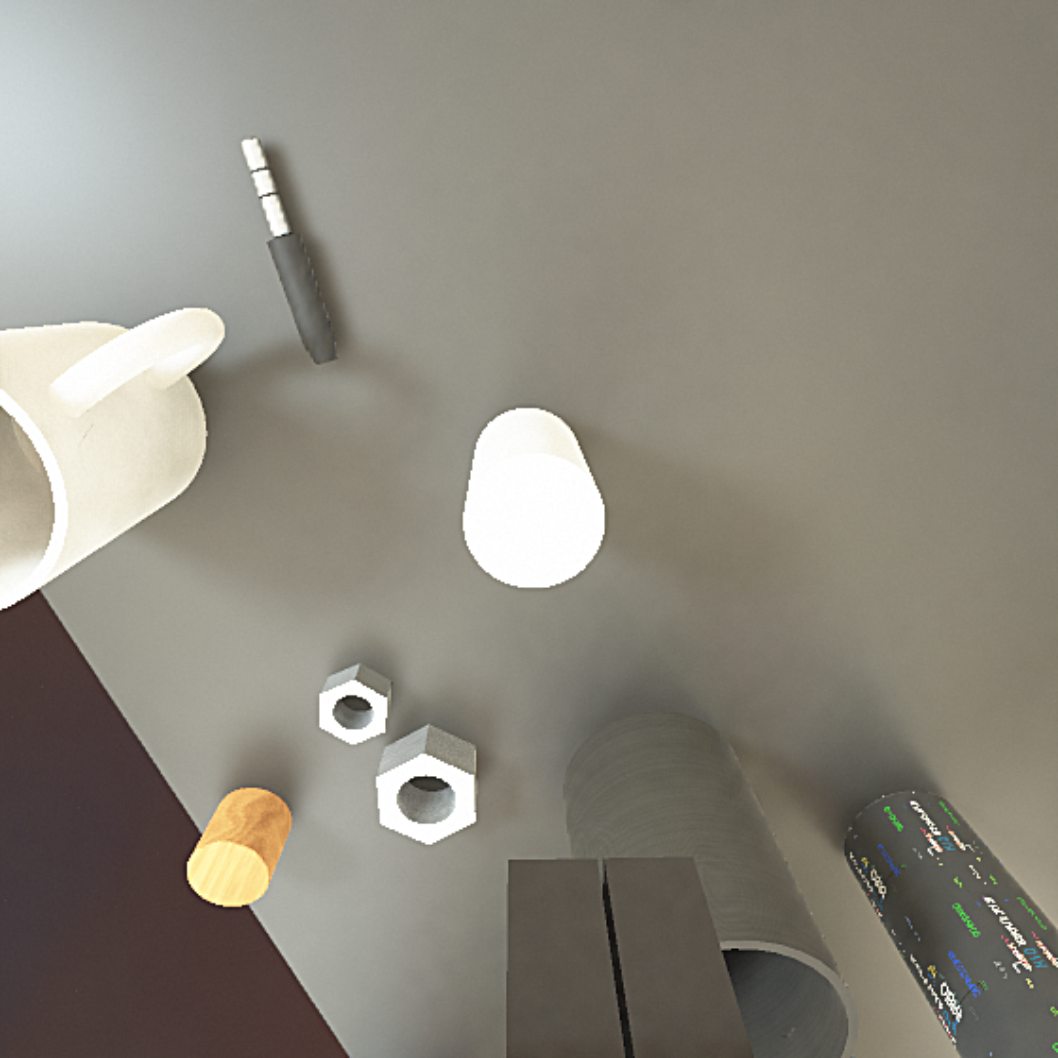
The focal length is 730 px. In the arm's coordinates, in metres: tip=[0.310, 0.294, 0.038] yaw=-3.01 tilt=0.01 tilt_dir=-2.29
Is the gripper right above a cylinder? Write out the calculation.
Cylinder: at (531, 501)
Where the gripper would land: (548, 555)
Offset right in the image ≈ -0.005 m
Offset up in the image ≈ 0.016 m
Image right, in the arm's axes = (cos(yaw), sin(yaw)) = (cos(-3.01), sin(-3.01)) = (-0.991, -0.131)
Image up, in the arm's axes = (-sin(yaw), cos(yaw)) = (0.131, -0.991)
Move = offset right × image right + offset up × image up = -0.005 × (-0.991, -0.131) + 0.016 × (0.131, -0.991) = (0.007, -0.015) m
New position = tip + move = (0.310, 0.294) + (0.007, -0.015) = (0.317, 0.279) m
Length of the move = √(0.007² + (-0.015)²) = 0.017 m
Lined up (within 0.02 m)? 0.017 < 0.02, so yes
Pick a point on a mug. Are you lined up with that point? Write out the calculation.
Mug: at (745, 875)
Where the gripper would land: (548, 555)
Offset right in the image ≈ 0.059 m
Offset up in the image ≈ -0.101 m
Image right, in the arm's axes = (cos(yaw), sin(yaw)) = (cos(-3.01), sin(-3.01)) = (-0.991, -0.131)
Image up, in the arm's axes = (-sin(yaw), cos(yaw)) = (0.131, -0.991)
Move = offset right × image right + offset up × image up = 0.059 × (-0.991, -0.131) + (-0.101) × (0.131, -0.991) = (-0.072, 0.092) m
New position = tip + move = (0.310, 0.294) + (-0.072, 0.092) = (0.238, 0.386) m
Length of the move = √((-0.072)² + 0.092²) = 0.117 m
Lined up (within 0.02 m)? 0.117 ≥ 0.02, so no
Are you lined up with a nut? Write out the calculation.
Nut: at (352, 718)
Where the gripper would land: (548, 555)
Offset right in the image ≈ -0.076 m
Offset up in the image ≈ -0.096 m
Image right, in the arm's axes = (cos(yaw), sin(yaw)) = (cos(-3.01), sin(-3.01)) = (-0.991, -0.131)
Image up, in the arm's axes = (-sin(yaw), cos(yaw)) = (0.131, -0.991)
Move = offset right × image right + offset up × image up = -0.076 × (-0.991, -0.131) + (-0.096) × (0.131, -0.991) = (0.063, 0.105) m
New position = tip + move = (0.310, 0.294) + (0.063, 0.105) = (0.373, 0.399) m
Length of the move = √(0.063² + 0.105²) = 0.122 m
Lined up (within 0.02 m)? 0.122 ≥ 0.02, so no
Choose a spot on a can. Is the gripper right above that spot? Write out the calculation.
Can: at (960, 926)
Where the gripper would land: (548, 555)
Offset right in the image ≈ 0.147 m
Offset up in the image ≈ -0.145 m
Image right, in the arm's axes = (cos(yaw), sin(yaw)) = (cos(-3.01), sin(-3.01)) = (-0.991, -0.131)
Image up, in the arm's axes = (-sin(yaw), cos(yaw)) = (0.131, -0.991)
Move = offset right × image right + offset up × image up = 0.147 × (-0.991, -0.131) + (-0.145) × (0.131, -0.991) = (-0.165, 0.124) m
New position = tip + move = (0.310, 0.294) + (-0.165, 0.124) = (0.145, 0.418) m
Length of the move = √((-0.165)² + 0.124²) = 0.206 m
Lined up (within 0.02 m)? 0.206 ≥ 0.02, so no
